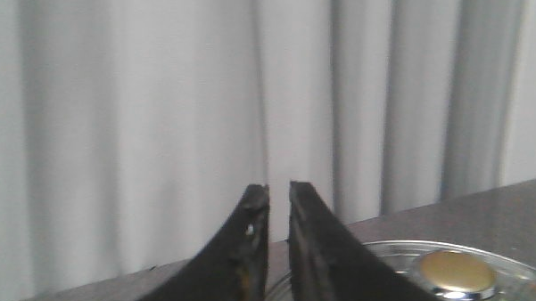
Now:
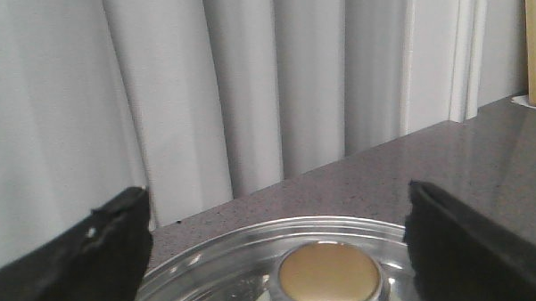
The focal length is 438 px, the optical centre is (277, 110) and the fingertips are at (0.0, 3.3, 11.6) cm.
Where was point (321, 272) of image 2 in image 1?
[451, 269]
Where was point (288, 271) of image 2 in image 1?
[427, 265]
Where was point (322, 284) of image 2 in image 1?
[451, 276]
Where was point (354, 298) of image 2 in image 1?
[475, 287]
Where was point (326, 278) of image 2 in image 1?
[456, 272]
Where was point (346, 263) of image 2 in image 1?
[469, 266]
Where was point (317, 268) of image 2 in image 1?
[448, 265]
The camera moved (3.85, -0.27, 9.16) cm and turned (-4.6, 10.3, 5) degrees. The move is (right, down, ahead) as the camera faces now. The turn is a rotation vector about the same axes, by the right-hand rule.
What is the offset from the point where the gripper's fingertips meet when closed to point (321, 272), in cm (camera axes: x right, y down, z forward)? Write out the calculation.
In image 1: (451, 269)
Lens distortion: small
Without the rotation = (451, 269) rotated by (4.6, -10.3, -5) degrees = (373, 212)
Disparity in y = 212 - 272 = -60 px
Pixels from centre = 212 - 110 = 102 px
Depth = (focal length × move down - pixels from centre × move ahead) / disparity = (438 × (-0.27) - 102 × 9.16) / (-60) = (-118.26 - 934.32) / (-60) = -1052.58 / (-60) = 17.5 cm
Right of the camera = (x - centre x) × depth / focal length = (321 - 277) × 17.5 / 438 = 1.8 cm
Down from the camera = (y - centre y) × depth / focal length = (272 - 110) × 17.5 / 438 = 6.5 cm
Offset = (right, down, depth) - fingertips = (1.8, 6.5, 17.5) - (0.0, 3.3, 11.6) = (1.8, 3.2, 5.9) cm
Between the fingers? no
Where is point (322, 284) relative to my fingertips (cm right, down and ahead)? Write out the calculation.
In image 1: (451, 276)
Lens distortion: small
Without the rotation = (451, 276) rotated by (4.6, -10.3, -5) degrees = (373, 218)
Disparity in y = 218 - 284 = -66 px
Pixels from centre = 218 - 110 = 108 px
Depth = (focal length × move down - pixels from centre × move ahead) / disparity = (438 × (-0.27) - 108 × 9.16) / (-66) = (-118.26 - 989.28) / (-66) = -1107.54 / (-66) = 16.8 cm
Right of the camera = (x - centre x) × depth / focal length = (322 - 277) × 16.8 / 438 = 1.7 cm
Down from the camera = (y - centre y) × depth / focal length = (284 - 110) × 16.8 / 438 = 6.7 cm
Offset = (right, down, depth) - fingertips = (1.7, 6.7, 16.8) - (0.0, 3.3, 11.6) = (1.7, 3.4, 5.2) cm
Between the fingers? no
